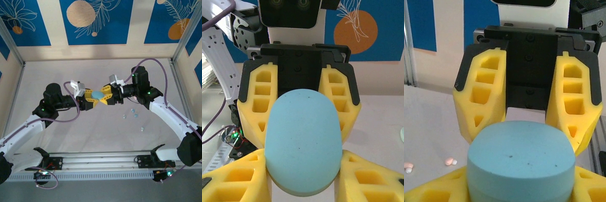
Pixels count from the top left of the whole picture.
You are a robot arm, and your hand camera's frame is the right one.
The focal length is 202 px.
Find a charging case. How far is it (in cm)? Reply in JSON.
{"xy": [521, 170], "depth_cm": 6.2}
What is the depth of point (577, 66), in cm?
11.9
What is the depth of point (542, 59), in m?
0.148
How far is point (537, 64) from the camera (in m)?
0.151
